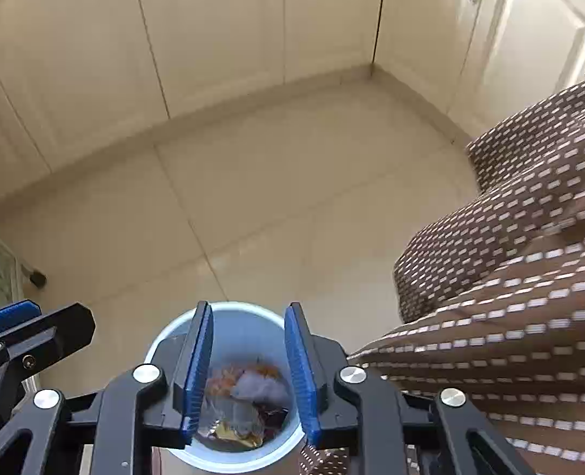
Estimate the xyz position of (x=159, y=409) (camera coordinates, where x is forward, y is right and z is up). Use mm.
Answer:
(67, -30, -41)

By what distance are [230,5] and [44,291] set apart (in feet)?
3.161

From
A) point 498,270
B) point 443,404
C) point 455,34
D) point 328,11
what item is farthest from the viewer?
point 328,11

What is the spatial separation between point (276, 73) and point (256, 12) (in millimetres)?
257

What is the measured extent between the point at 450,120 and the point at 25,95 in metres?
1.358

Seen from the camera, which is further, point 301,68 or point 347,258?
point 301,68

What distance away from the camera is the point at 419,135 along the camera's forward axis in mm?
1117

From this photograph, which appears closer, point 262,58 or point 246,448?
point 246,448

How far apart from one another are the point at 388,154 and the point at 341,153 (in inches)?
6.27

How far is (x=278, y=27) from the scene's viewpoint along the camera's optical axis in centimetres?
91.1

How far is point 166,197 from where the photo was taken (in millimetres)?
908

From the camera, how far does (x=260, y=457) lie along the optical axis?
1.196 feet

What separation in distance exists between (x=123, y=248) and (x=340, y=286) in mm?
569

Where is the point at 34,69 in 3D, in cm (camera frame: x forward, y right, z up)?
(58.9, -65.1, 44.1)

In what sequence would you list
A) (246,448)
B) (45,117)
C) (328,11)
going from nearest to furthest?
(246,448)
(45,117)
(328,11)

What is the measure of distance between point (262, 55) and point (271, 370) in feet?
3.021

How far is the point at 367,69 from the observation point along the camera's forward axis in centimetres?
127.0

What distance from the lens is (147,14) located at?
66.8 cm

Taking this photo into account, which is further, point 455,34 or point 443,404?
point 455,34

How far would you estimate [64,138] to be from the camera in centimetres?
80.0

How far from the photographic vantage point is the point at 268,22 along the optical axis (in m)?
0.880

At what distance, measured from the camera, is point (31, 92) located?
0.627 m

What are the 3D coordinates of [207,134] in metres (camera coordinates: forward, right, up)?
(1.063, -0.280, 0.349)
